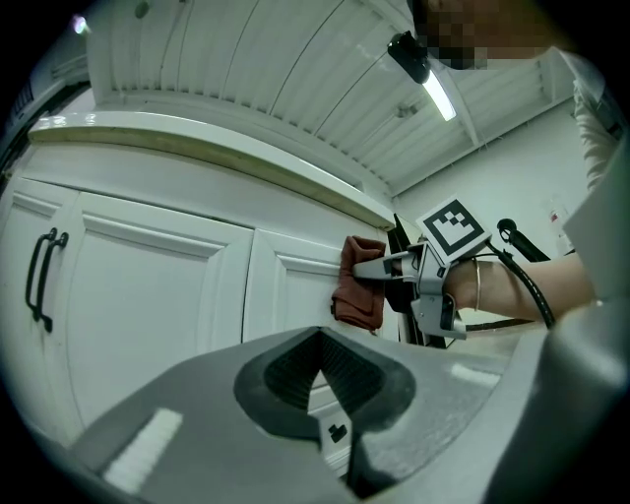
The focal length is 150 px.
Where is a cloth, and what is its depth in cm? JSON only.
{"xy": [359, 290], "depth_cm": 21.9}
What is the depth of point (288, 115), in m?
1.657
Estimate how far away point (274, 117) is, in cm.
167.8
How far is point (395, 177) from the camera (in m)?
2.578
